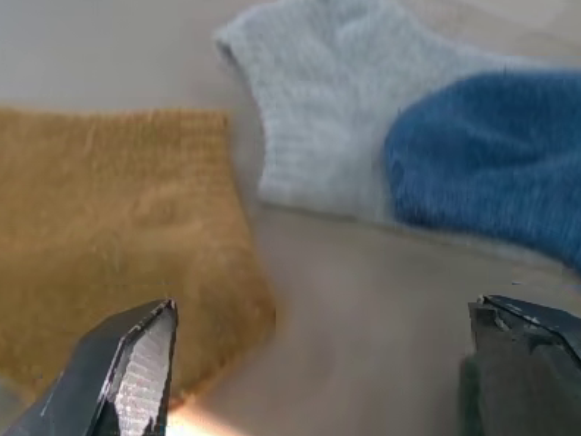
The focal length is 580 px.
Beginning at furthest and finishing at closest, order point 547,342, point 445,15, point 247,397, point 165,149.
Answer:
point 445,15 > point 165,149 > point 247,397 > point 547,342

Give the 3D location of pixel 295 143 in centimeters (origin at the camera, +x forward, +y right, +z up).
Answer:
(16.1, 0.1, 2.0)

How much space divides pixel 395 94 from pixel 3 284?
0.122 metres

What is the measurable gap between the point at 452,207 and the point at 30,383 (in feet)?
0.332

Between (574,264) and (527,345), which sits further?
(574,264)

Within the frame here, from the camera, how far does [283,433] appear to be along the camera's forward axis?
12.2cm

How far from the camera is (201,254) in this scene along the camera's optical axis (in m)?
0.131

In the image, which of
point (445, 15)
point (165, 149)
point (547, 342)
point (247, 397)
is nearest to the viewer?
point (547, 342)

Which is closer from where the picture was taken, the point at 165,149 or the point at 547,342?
the point at 547,342

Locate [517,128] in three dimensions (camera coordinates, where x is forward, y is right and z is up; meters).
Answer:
(0.150, 0.057, 0.022)

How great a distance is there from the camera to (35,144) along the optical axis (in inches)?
6.37

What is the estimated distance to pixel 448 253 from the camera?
0.496 feet

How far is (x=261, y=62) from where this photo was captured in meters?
0.182

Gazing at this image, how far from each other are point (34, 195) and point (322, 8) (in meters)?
0.112

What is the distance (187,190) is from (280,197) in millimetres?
25

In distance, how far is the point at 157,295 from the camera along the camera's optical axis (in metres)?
0.124

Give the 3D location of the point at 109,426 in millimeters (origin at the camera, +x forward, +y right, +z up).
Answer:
(65, -21, -24)

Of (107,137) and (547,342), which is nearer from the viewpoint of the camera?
(547,342)

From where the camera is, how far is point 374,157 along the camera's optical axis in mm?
159

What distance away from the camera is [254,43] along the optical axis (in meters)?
0.187

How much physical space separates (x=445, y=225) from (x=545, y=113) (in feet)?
0.135

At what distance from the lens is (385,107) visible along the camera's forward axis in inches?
6.92
